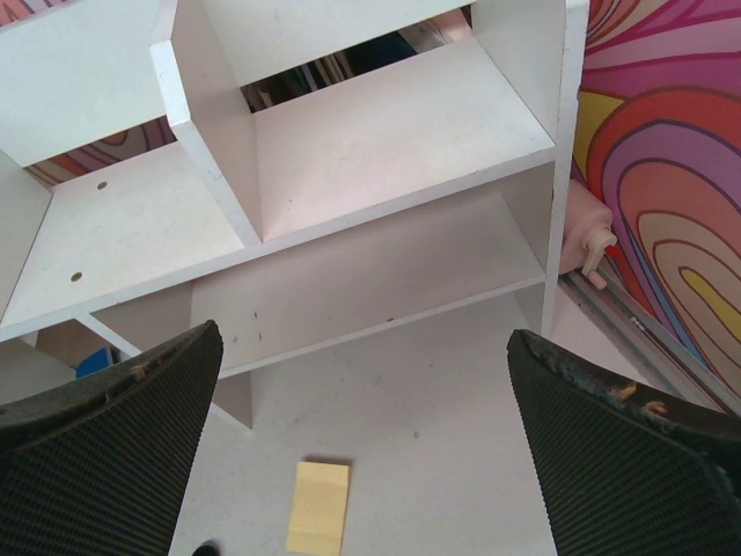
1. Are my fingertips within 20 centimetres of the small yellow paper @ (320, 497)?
No.
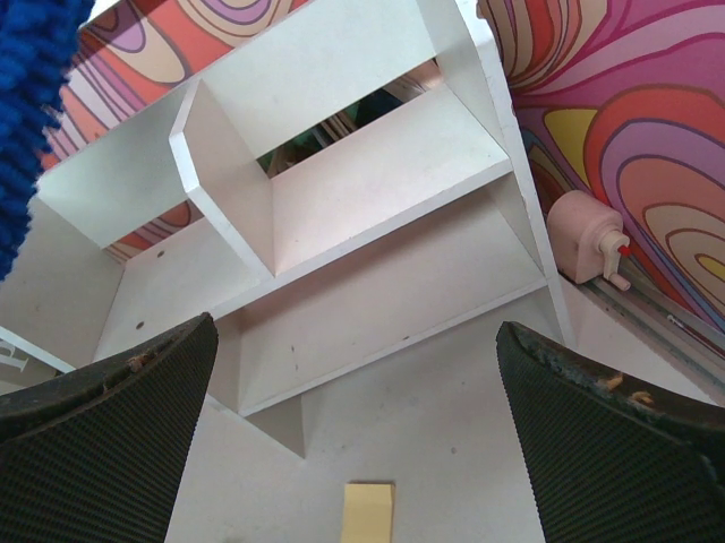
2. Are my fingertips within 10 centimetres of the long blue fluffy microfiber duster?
No.
